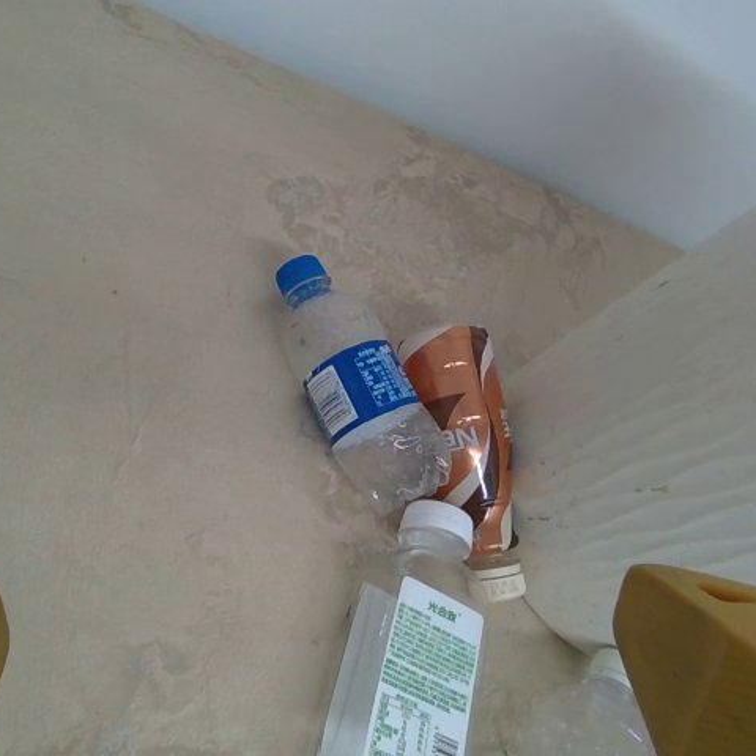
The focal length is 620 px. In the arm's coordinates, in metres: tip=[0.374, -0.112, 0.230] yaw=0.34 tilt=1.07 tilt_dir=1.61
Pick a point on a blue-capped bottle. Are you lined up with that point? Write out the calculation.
Blue-capped bottle: at (345, 378)
Spot straight below the gripper: (63, 687)
Gap right in the picture: about 0.109 m
Gap up in the picture: about 0.152 m
Picture right, in the arm's axes = (cos(yaw), sin(yaw)) = (cos(0.34), sin(0.34)) = (0.943, 0.333)
Picture up, in the arm's axes = (-sin(yaw), cos(yaw)) = (-0.333, 0.943)
Move = gap right * picture right + gap up * picture up = 0.109 * (0.943, 0.333) + 0.152 * (-0.333, 0.943) = (0.052, 0.180) m
Target = tip + move = (0.374, -0.112) + (0.052, 0.180) = (0.426, 0.068) m
Distance to move = sqrt(0.052^2 + 0.180^2) = 0.187 m
Lined up (within 0.02 m)? 0.187 >= 0.02, so no
